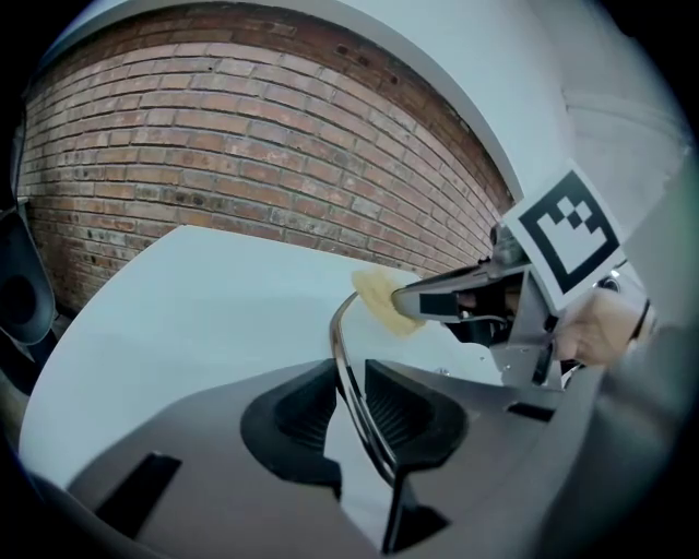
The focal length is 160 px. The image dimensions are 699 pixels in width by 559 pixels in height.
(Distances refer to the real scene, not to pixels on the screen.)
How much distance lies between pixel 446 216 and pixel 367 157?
1.587ft

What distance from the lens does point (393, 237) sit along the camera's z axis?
26.63 inches

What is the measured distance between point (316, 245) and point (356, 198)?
0.219 metres

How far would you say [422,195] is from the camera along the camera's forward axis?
0.611m

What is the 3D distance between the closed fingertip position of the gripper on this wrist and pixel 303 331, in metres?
0.121

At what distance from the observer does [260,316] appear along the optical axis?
200mm

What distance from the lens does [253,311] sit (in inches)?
7.89

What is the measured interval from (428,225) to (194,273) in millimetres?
824

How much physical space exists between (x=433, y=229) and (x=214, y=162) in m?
0.886

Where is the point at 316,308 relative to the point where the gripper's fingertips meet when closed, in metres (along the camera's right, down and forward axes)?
(-0.060, -0.007, 0.150)

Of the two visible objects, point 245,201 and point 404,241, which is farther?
point 404,241

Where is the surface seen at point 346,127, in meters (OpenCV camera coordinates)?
(-0.005, -0.470, 0.402)

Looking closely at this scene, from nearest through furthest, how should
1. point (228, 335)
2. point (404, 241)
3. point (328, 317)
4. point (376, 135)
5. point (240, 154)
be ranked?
1. point (228, 335)
2. point (328, 317)
3. point (240, 154)
4. point (376, 135)
5. point (404, 241)

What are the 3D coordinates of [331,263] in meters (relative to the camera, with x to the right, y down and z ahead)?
(-0.045, -0.043, 0.435)

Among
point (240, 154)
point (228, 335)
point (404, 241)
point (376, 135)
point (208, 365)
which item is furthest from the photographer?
point (404, 241)

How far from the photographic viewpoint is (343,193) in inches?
20.35

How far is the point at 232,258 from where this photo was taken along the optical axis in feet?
0.914

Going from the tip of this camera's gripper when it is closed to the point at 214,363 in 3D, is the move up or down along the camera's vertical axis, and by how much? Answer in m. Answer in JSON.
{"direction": "down", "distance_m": 0.027}

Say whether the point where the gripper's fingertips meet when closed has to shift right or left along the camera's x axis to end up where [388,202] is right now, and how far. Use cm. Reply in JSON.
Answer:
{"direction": "right", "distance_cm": 14.2}

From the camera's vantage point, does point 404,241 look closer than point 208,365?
No

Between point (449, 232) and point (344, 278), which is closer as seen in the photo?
point (344, 278)

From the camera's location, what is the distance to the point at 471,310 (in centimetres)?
11.4

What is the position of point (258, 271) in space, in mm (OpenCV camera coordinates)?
(-164, -15, 280)

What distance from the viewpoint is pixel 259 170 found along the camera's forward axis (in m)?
0.399

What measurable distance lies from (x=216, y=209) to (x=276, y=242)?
24.5 cm

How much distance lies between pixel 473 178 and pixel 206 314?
107.4cm

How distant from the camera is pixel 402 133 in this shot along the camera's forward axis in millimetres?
452
